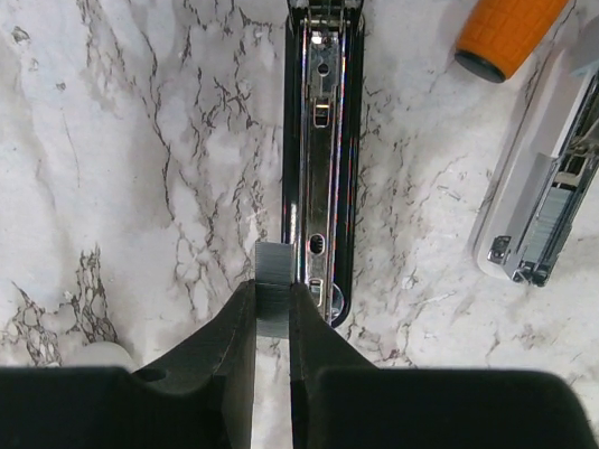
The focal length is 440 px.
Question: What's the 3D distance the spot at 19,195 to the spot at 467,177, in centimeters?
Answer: 22.1 centimeters.

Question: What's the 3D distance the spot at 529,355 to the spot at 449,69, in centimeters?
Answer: 15.8 centimeters.

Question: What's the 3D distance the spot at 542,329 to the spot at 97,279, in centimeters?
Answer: 24.0 centimeters.

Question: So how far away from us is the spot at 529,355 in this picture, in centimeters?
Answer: 23.7 centimeters.

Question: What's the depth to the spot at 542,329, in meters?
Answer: 0.230 meters.

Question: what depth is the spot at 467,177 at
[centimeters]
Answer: 20.3 centimeters.

